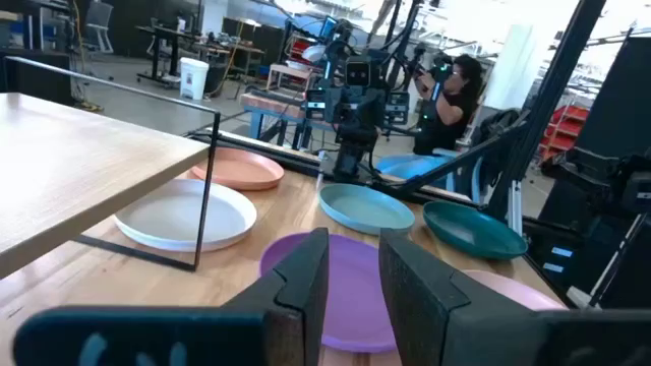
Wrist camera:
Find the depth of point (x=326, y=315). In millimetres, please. roughly 345 millimetres
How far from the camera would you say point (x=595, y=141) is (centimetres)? roughly 164.8 centimetres
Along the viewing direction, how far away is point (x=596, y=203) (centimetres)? roughly 73.1 centimetres
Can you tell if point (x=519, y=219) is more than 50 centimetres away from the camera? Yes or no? yes
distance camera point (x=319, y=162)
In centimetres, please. roughly 83.1 centimetres
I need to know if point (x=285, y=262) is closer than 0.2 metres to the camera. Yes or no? yes
